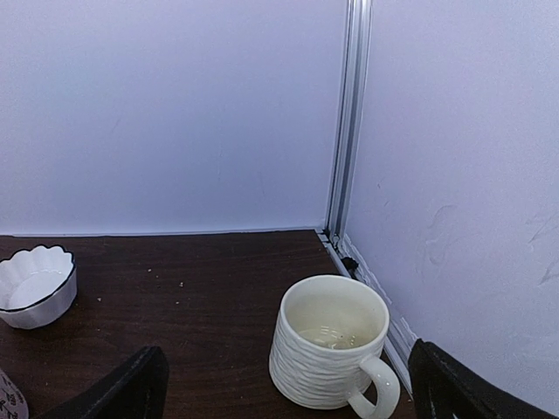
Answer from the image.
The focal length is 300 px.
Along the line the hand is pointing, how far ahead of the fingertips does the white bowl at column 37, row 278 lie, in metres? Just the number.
0.172
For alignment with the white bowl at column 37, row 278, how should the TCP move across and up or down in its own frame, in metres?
left 0.339, down 0.124
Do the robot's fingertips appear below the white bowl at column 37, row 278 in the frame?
yes
